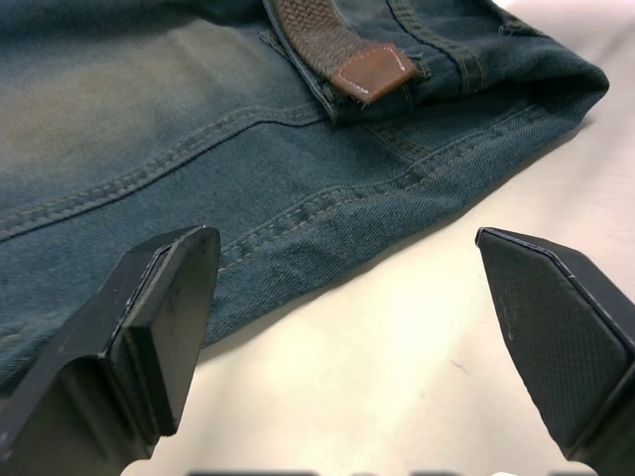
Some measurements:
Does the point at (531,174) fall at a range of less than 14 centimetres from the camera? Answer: No
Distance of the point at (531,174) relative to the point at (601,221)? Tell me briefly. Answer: Best guess: 3.7 centimetres.
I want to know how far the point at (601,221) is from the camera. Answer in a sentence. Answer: The depth is 17.2 centimetres.
